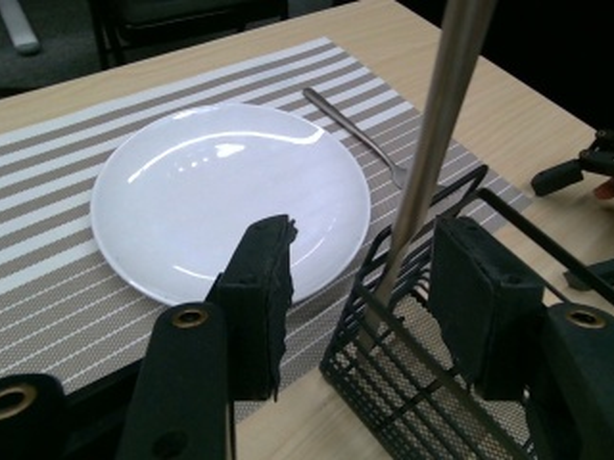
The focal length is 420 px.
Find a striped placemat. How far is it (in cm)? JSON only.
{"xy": [33, 311], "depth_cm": 25.6}
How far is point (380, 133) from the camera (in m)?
0.40
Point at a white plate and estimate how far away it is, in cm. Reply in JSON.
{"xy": [227, 165], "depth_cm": 34.1}
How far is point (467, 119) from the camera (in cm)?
42.6
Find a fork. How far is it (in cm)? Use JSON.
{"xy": [317, 102], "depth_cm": 40.7}
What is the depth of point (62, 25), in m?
1.51
